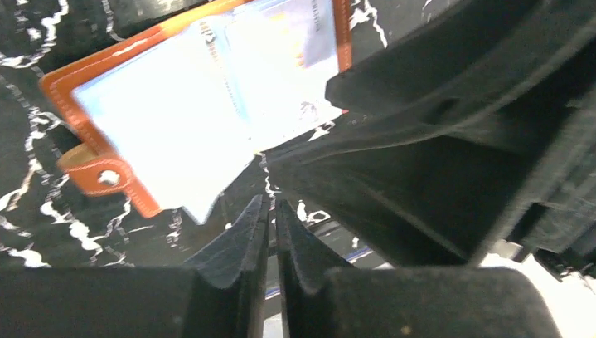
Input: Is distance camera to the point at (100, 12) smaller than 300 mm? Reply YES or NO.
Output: YES.
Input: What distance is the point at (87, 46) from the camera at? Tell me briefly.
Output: I'd estimate 154 mm.
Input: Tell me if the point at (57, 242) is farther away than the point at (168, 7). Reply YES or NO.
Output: YES.
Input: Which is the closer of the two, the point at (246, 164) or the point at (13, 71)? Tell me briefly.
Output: Going with the point at (13, 71).
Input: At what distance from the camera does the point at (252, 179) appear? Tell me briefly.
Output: It's 264 mm away.
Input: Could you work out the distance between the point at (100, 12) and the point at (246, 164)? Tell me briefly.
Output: I'd say 129 mm.
